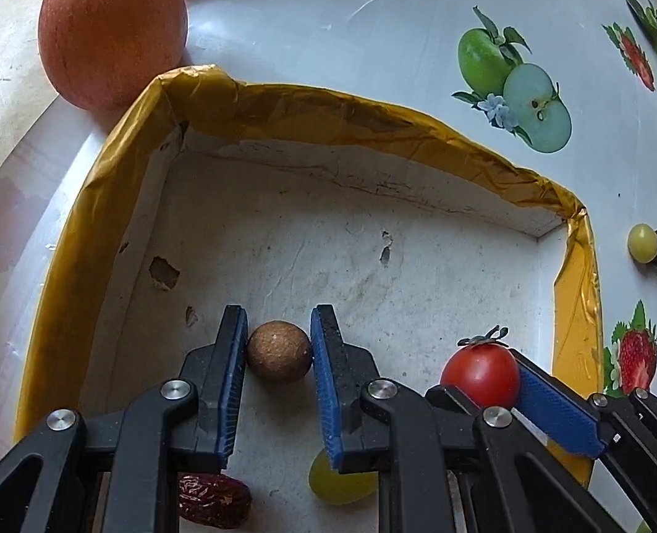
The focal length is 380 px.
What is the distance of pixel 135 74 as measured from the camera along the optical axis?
122 mm

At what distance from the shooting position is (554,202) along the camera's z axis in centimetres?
14.6

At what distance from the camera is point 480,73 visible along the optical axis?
0.622ft

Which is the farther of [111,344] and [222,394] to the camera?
[111,344]

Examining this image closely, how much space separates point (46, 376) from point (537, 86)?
0.910 ft

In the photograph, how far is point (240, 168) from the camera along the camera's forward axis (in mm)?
142

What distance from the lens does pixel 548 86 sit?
0.20 metres

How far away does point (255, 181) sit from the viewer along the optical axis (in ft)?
0.47

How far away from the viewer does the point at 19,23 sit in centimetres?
16.9

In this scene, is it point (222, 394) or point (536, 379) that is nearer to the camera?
point (222, 394)

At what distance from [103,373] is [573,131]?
281 millimetres

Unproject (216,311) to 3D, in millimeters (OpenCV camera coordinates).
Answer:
(-39, 17, 131)

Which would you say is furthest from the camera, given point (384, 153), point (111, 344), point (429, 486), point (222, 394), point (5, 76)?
point (5, 76)

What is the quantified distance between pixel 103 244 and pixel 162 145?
1.58 inches

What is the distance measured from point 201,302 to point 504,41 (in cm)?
23.0

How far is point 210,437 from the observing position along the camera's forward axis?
0.07 m

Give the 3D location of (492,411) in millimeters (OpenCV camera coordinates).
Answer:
(37, 33, 76)

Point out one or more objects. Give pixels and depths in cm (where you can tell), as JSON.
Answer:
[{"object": "large apple", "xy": [111, 21], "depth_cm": 10.0}, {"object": "red date", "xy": [214, 499], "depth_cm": 10.4}, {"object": "green grape", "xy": [338, 482], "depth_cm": 11.3}, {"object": "yellow-rimmed box", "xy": [346, 117], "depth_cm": 12.2}, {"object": "small brown round fruit", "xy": [279, 359], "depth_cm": 11.0}, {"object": "yellow grape", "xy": [643, 241]}]
